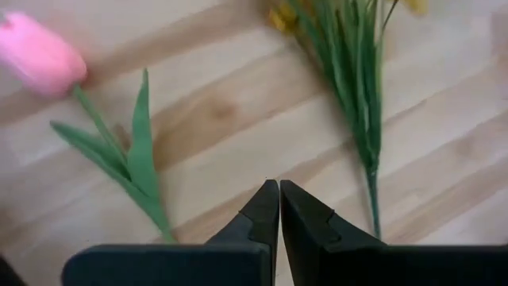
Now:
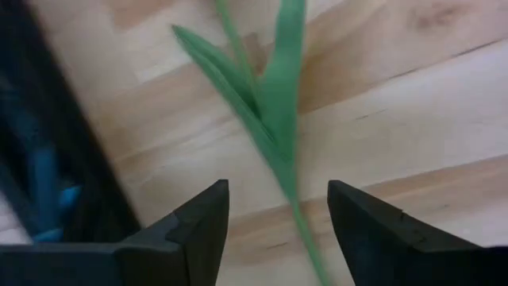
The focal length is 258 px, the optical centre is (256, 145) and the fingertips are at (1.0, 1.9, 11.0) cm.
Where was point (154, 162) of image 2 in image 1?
[41, 228]
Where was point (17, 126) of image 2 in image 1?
out of view
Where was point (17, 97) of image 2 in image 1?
out of view
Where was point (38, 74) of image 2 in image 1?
out of view
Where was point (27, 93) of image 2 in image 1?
out of view
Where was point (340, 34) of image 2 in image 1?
[174, 124]
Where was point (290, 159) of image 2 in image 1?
[159, 203]
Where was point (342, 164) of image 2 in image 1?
[195, 197]
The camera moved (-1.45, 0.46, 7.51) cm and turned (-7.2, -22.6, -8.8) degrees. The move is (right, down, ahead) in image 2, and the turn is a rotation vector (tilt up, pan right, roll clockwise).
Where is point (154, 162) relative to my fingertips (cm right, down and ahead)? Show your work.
Match in image 1: (41, 228)
Lens distortion: small, but the point shifts too little to triangulate reliably
Estimated depth ≈ 14.7 cm
Right of the camera = (x − centre x) × depth ÷ focal length = (154 − 256) × 14.7 ÷ 258 = -5.8 cm
Down from the camera = (y − centre y) × depth ÷ focal length = (162 − 145) × 14.7 ÷ 258 = 1.0 cm
From the fingertips = (right, down, depth) − fingertips = (-5.8, 1.0, 14.7) − (1.0, 1.9, 11.0) = (-6.8, -0.9, 3.7) cm
Between the fingers? no
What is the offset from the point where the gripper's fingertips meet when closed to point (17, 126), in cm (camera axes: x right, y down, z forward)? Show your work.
Match in image 1: out of view, so can't triangulate
Estimated depth ≈ 13.2 cm
Right of the camera ≈ -12.4 cm
Down from the camera ≈ -1.0 cm
From the fingertips = (right, down, depth) − fingertips = (-12.4, -1.0, 13.2) − (1.0, 1.9, 11.0) = (-13.4, -2.9, 2.2) cm
Between the fingers? no
